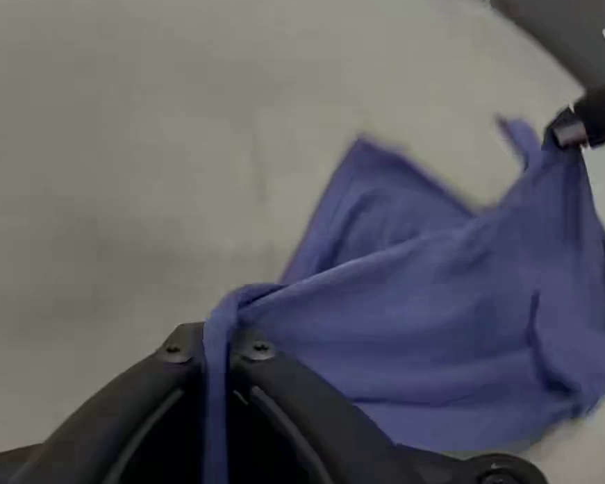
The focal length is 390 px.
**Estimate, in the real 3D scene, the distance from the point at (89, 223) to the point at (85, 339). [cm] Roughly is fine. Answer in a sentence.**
The direct distance between the point at (89, 223) and the point at (85, 339) works out to 8 cm.

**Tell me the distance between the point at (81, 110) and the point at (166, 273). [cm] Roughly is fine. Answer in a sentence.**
As the crow flies, the point at (81, 110) to the point at (166, 273) is 17 cm.

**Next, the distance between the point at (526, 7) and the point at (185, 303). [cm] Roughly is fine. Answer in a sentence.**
The distance separating the point at (526, 7) and the point at (185, 303) is roughly 150 cm.

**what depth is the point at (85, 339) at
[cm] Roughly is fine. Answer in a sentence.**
The camera's distance to the point at (85, 339) comes out to 20 cm.

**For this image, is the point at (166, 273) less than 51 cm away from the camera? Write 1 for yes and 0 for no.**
1

